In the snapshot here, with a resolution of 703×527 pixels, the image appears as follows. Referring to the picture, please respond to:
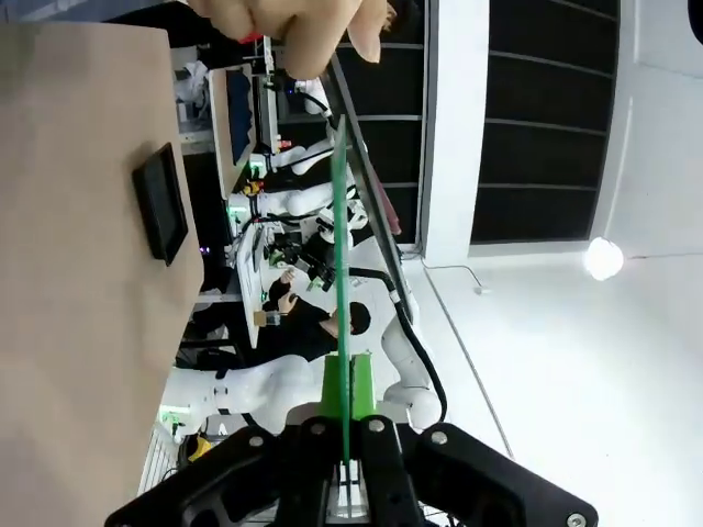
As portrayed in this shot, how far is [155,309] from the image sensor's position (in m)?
0.626

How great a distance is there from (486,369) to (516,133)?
2995 millimetres

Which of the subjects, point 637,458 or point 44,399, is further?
point 637,458

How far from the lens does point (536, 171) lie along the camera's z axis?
4935 millimetres

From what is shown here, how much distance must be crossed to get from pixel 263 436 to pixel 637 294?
19.134ft

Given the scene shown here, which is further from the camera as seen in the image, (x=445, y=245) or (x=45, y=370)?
(x=445, y=245)

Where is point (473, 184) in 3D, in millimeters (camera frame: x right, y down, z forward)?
(1564, -1075, 4835)

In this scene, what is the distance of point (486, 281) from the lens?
4.954 metres

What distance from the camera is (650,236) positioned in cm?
407.7

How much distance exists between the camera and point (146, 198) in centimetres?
57.0

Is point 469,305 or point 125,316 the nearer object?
point 125,316

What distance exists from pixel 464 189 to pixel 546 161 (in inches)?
51.63

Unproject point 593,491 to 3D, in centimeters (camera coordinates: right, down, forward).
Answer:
(193.8, 177.5, 240.4)

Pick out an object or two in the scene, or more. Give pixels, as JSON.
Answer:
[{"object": "PCB", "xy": [342, 253]}]

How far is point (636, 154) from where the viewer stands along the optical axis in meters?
4.090

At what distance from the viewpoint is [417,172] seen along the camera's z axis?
4922 millimetres

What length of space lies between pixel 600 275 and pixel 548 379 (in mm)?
1283

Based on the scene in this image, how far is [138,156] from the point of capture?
56.9 centimetres
